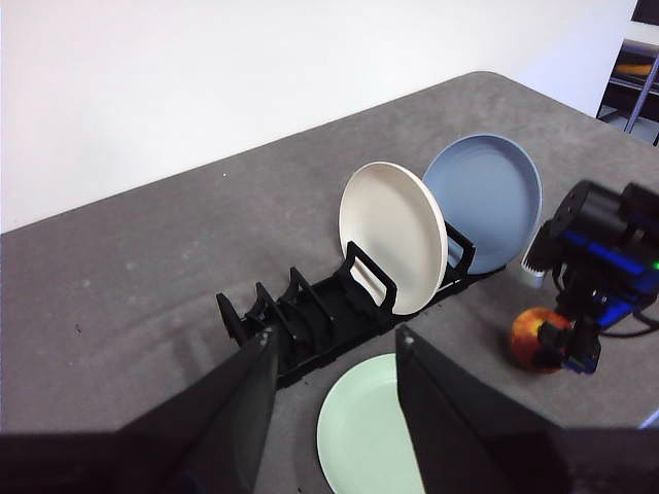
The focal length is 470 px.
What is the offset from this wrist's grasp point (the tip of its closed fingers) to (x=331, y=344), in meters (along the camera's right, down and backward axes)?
(-0.008, 0.095, -0.456)

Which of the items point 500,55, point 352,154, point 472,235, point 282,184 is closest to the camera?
point 472,235

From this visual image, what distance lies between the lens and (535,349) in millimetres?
541

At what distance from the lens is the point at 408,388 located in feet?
0.375

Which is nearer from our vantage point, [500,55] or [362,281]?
[362,281]

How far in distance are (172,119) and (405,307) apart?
54.5 centimetres

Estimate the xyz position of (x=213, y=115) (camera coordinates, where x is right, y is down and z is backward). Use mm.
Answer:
(-231, -247, -876)

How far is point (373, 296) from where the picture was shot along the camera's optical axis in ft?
2.109

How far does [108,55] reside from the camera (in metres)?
0.725

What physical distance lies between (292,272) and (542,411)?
1.119 ft

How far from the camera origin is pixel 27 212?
0.796 m

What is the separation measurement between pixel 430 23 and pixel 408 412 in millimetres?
1060

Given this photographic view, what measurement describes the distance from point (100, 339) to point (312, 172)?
0.461 metres

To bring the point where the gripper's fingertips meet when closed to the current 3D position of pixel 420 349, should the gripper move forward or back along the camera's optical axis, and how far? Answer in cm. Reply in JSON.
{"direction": "back", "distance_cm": 2.0}

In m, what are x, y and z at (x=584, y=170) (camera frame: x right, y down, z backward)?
(0.453, -0.142, -0.862)

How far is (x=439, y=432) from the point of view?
0.095m

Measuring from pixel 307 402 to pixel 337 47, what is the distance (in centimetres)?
69.3

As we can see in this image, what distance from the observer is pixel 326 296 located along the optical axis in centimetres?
66.3

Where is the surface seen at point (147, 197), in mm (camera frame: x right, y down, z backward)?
(-343, -92, -851)

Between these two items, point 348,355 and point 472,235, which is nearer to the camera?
point 348,355

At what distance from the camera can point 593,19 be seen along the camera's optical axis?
1.299 metres

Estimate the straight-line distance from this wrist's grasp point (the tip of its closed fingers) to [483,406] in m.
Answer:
0.053

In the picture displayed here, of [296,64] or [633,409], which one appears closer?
[633,409]

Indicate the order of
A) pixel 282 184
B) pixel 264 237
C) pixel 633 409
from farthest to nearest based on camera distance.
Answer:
pixel 282 184 > pixel 264 237 > pixel 633 409

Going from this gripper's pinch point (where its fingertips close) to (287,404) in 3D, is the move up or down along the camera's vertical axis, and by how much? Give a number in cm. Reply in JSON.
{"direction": "down", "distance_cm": 16.1}

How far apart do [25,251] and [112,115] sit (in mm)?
261

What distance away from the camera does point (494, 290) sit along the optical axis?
672 mm
